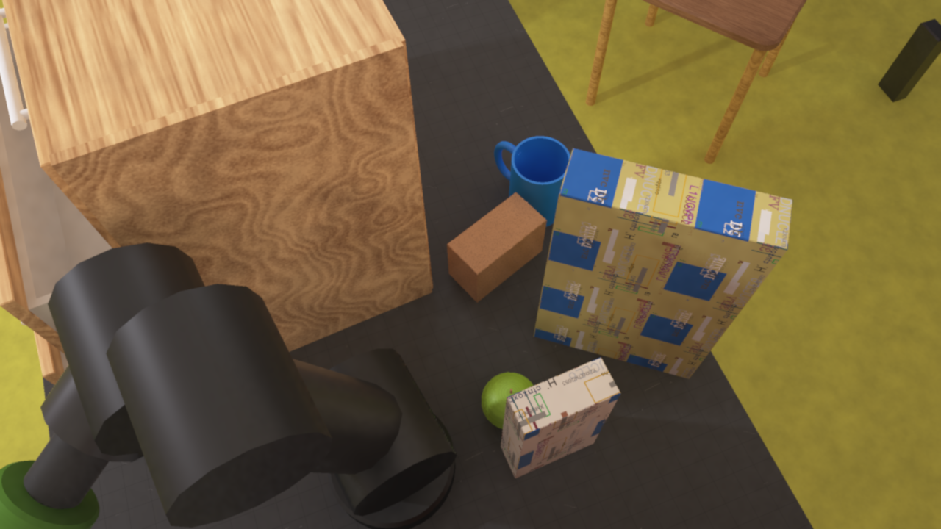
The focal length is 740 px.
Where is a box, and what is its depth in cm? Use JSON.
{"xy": [653, 261], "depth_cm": 66.8}
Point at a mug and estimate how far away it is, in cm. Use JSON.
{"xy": [537, 167], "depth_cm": 96.7}
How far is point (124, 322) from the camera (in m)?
0.489
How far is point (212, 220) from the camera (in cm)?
62.4
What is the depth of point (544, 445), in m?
0.730
